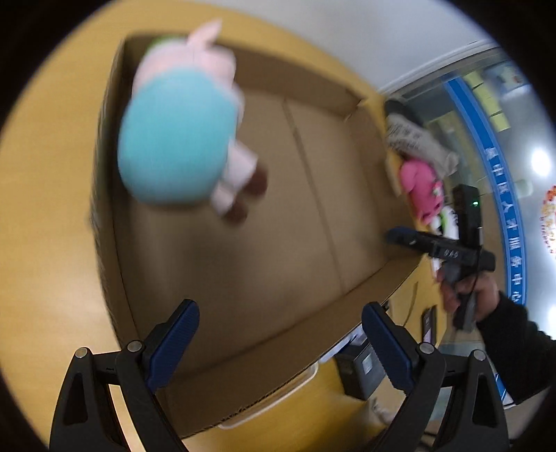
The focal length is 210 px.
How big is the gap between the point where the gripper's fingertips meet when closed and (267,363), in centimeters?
9.2

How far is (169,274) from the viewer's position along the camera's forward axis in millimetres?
175

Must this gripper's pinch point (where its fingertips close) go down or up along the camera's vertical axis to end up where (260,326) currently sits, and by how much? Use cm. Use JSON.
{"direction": "down", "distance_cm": 5.8}

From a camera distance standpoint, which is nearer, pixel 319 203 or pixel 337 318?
pixel 337 318

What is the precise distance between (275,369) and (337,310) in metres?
0.12

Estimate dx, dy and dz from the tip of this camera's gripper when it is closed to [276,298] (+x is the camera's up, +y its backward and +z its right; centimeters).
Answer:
(-3.1, -10.4, -0.2)

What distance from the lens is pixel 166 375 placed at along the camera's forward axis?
69 millimetres

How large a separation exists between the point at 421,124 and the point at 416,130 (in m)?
0.13

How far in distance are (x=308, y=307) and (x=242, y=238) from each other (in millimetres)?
120

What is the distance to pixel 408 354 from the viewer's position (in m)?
0.07

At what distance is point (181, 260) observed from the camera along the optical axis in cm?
18.4

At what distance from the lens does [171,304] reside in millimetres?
170

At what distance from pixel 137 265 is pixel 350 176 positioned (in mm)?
361

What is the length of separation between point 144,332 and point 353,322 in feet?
0.69

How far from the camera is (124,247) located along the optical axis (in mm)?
154

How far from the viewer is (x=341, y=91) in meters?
0.32

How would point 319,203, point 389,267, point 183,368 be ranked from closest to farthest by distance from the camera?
point 183,368, point 319,203, point 389,267

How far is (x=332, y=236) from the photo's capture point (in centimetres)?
30.9

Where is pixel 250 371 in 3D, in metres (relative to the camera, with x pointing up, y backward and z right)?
(-0.119, -0.167, -0.026)

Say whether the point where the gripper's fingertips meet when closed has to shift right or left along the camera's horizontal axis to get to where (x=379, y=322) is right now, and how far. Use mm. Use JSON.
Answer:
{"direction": "right", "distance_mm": 49}

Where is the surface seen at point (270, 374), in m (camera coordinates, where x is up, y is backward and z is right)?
(-0.115, -0.158, -0.007)

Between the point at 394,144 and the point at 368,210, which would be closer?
the point at 368,210

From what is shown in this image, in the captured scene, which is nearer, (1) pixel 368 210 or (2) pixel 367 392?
(2) pixel 367 392

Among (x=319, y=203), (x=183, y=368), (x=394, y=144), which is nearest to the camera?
(x=183, y=368)

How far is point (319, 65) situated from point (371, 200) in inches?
16.69

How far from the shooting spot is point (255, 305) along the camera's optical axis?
0.717 feet

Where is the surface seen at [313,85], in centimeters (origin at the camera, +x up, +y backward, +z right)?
(25.4, -28.5, 5.7)
